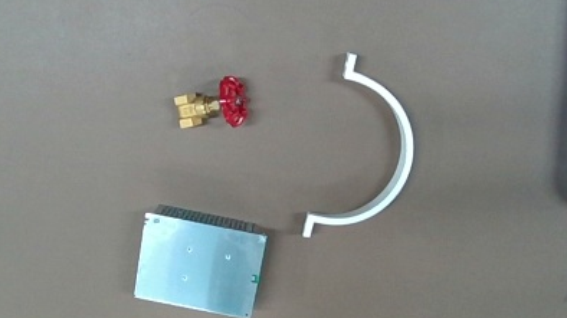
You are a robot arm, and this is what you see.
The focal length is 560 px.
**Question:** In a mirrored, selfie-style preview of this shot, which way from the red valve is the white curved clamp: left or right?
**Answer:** left

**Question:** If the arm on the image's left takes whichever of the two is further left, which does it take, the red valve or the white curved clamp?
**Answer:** the red valve

